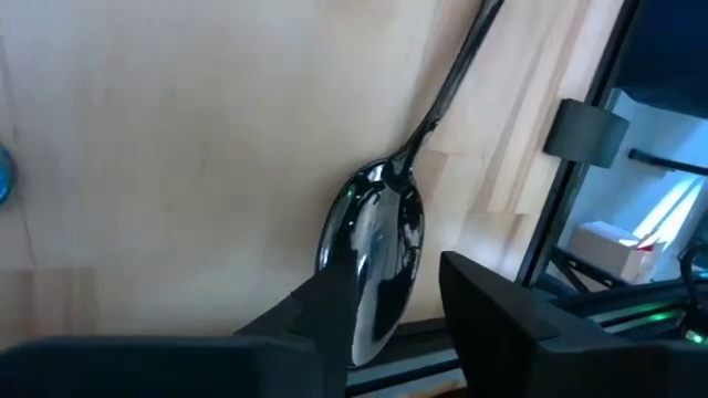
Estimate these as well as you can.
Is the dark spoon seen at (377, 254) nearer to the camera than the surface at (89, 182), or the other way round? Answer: Pretty sure it's the surface at (89, 182).
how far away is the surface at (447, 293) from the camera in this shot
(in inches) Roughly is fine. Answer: I'd say 4 in.
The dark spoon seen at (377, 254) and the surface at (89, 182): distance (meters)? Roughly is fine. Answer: They're about 0.10 m apart.
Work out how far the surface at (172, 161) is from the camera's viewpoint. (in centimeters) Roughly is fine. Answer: It's roughly 11 cm from the lens.
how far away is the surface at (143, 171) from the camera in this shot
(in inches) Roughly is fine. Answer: The surface at (143, 171) sits about 4 in away.
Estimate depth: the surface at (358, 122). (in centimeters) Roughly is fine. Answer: Depth: 14 cm.
